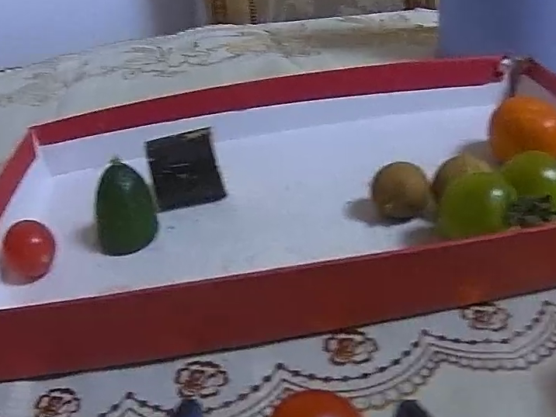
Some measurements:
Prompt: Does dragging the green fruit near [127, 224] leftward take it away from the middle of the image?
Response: yes

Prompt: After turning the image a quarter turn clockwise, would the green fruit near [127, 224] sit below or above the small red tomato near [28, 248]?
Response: below

